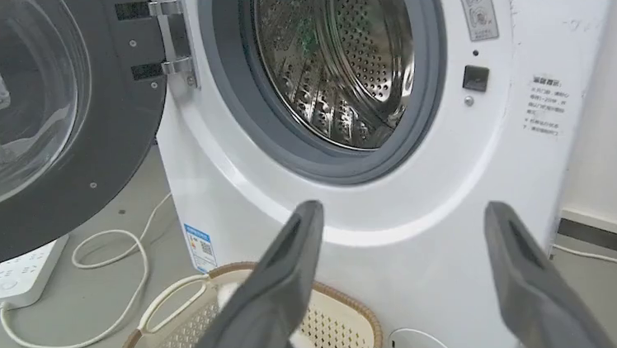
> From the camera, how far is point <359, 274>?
54.0 cm
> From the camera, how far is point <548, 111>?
30.4 cm
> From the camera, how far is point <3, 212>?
54.4 cm
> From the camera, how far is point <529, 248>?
8.2 cm
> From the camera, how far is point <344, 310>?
57.0 cm
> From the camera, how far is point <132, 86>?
57.2 cm
